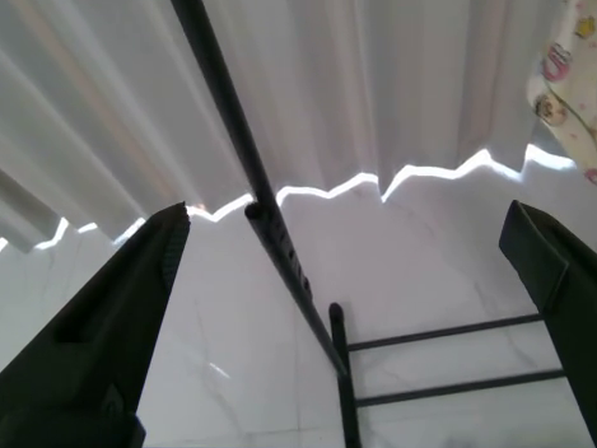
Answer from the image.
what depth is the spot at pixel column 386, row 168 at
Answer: approximately 1.306 m
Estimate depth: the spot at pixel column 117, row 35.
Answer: approximately 0.915 m
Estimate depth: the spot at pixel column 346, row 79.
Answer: approximately 1.056 m
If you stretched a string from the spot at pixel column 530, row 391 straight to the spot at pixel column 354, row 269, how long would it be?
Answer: approximately 0.544 m
